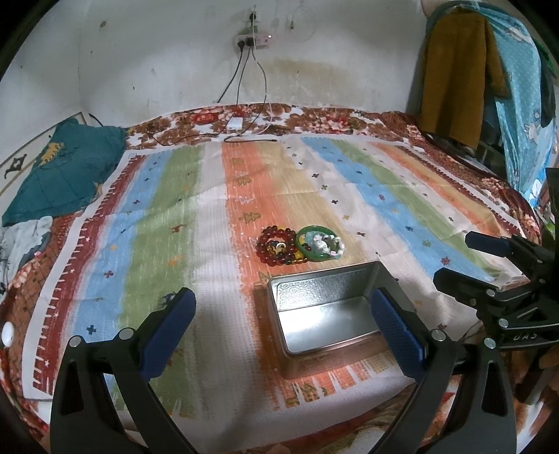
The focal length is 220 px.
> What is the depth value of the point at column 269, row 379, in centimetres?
18.8 cm
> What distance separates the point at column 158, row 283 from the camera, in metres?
0.271 m
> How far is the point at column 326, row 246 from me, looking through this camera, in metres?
0.342 m
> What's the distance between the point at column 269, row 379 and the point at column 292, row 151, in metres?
0.665 m
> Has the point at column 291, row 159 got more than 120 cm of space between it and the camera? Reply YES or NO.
NO
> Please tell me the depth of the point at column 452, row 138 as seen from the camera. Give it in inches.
34.0 in
